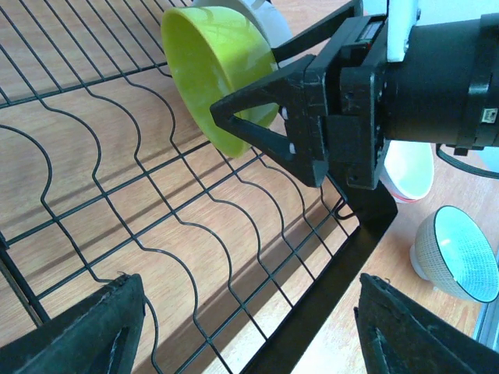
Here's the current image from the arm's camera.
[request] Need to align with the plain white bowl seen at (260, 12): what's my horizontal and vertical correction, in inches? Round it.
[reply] right by 0 and up by 4
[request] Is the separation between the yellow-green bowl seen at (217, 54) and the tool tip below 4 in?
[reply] no
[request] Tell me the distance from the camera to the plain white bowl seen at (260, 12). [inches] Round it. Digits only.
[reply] 9
